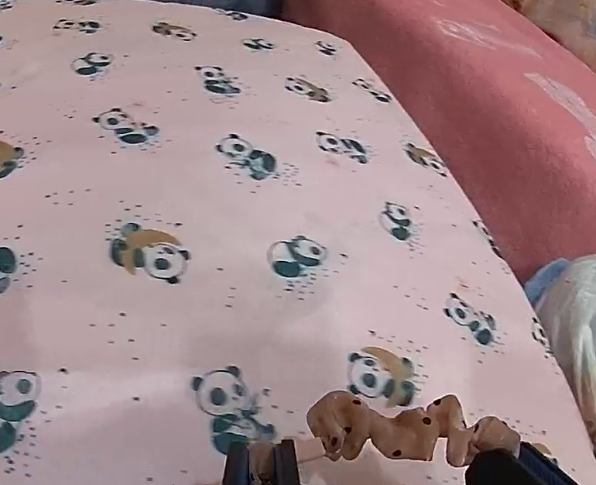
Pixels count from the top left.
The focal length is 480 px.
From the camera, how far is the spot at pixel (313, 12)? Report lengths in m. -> 0.637m.
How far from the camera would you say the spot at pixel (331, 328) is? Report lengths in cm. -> 21.0cm.
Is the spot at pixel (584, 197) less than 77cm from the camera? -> Yes.
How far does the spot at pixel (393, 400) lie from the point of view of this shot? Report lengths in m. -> 0.197m.
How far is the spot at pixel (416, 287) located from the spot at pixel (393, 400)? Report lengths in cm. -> 7.2cm.
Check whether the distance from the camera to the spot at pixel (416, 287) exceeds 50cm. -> No.
